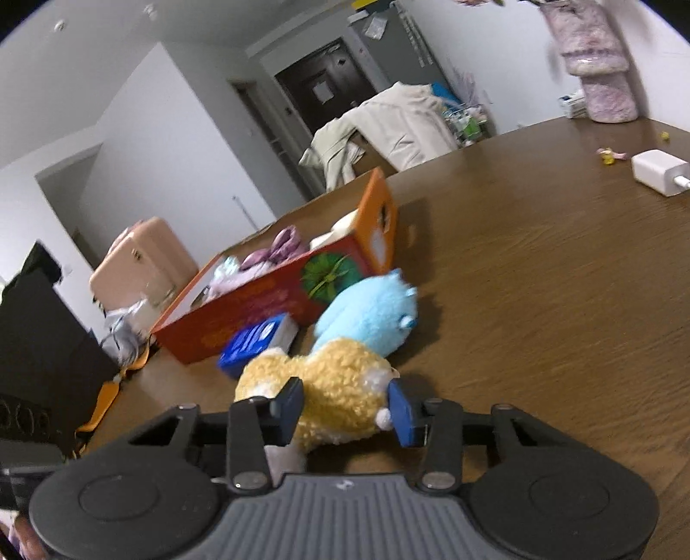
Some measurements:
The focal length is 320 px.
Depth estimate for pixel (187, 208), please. 2.886 m.
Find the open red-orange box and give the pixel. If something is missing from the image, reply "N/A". (259, 302)
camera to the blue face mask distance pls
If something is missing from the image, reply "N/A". N/A
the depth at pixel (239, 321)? 0.330 m.
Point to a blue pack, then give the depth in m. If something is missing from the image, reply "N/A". (259, 340), 0.286 m
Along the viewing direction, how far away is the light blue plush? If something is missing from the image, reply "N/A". 0.212 m.
